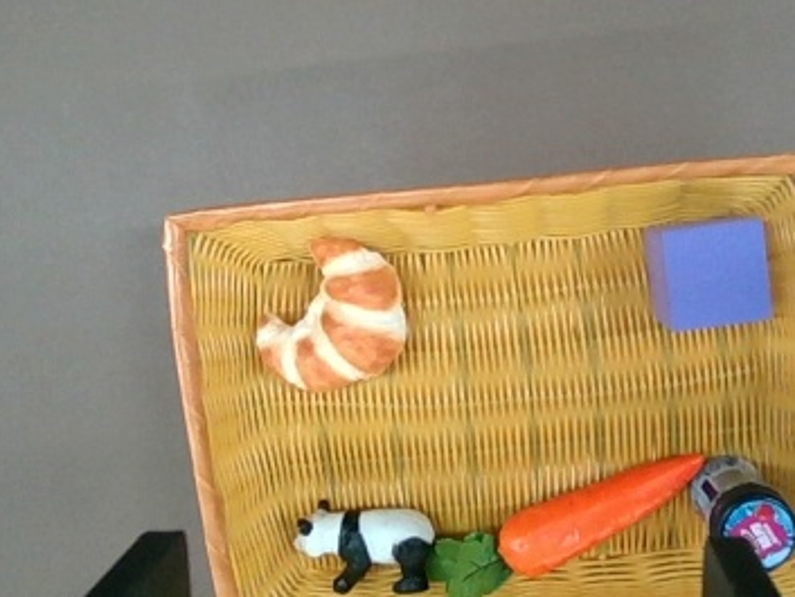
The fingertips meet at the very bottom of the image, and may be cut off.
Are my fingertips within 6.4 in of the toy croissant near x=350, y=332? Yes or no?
No.
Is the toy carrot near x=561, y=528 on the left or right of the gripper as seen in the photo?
Right.
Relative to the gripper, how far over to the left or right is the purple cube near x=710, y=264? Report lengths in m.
Right: 0.133 m.
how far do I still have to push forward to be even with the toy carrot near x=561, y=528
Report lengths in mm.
377 mm.
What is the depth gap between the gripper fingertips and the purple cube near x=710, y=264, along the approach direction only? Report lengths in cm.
35.4 cm.
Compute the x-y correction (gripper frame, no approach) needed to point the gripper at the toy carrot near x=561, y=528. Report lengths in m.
Right: 0.049 m, then down: 0.143 m.
